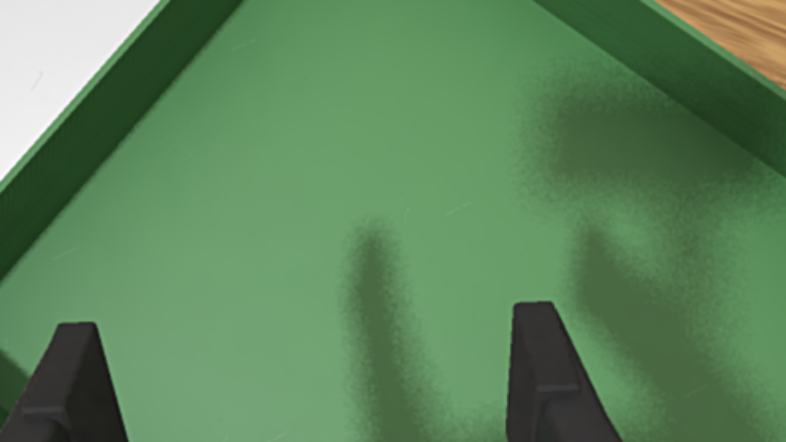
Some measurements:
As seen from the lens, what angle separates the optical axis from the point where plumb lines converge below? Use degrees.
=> 9°
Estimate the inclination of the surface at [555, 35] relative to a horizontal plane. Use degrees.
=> 0°
